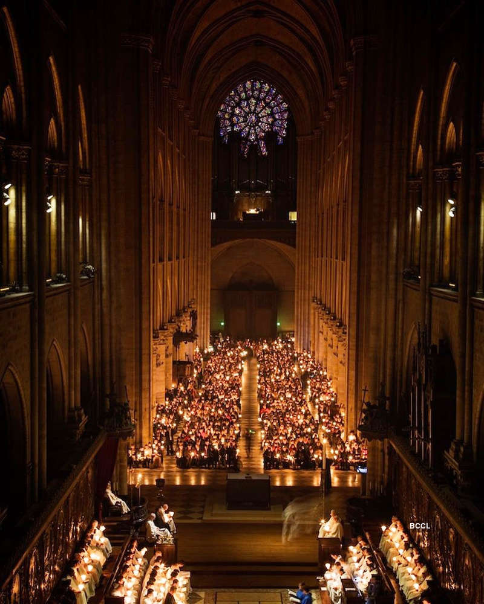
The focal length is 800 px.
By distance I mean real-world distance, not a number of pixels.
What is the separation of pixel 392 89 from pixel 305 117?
3112 cm

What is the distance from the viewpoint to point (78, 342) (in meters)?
20.5

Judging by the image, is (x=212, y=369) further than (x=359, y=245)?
Yes

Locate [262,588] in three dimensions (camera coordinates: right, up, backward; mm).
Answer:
(475, -6729, -18734)

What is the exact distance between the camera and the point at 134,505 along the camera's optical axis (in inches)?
920

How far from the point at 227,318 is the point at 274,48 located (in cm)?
2072

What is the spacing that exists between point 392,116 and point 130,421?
12.3 m

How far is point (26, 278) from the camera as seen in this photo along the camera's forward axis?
1616 cm

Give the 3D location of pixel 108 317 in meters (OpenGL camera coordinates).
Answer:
(-4.10, -0.47, -24.56)

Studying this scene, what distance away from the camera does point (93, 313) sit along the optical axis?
23.8 meters

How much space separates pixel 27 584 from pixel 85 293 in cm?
1000

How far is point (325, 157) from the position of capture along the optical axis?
160 feet

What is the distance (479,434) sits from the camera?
53.1 feet

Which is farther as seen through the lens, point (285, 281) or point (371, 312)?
point (285, 281)

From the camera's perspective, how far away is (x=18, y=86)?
52.5 feet

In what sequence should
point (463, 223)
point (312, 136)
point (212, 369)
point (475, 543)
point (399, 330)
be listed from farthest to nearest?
point (312, 136), point (212, 369), point (399, 330), point (463, 223), point (475, 543)

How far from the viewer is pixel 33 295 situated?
52.7 ft

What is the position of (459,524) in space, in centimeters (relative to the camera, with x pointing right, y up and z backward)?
(409, -419, -1502)

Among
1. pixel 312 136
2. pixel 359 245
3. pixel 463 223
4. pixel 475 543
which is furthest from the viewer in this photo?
pixel 312 136

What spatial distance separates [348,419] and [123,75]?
1570 cm

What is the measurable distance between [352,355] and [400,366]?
23.6 ft

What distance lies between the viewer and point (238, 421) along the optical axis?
3519 centimetres

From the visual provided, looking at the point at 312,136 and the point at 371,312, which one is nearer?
the point at 371,312
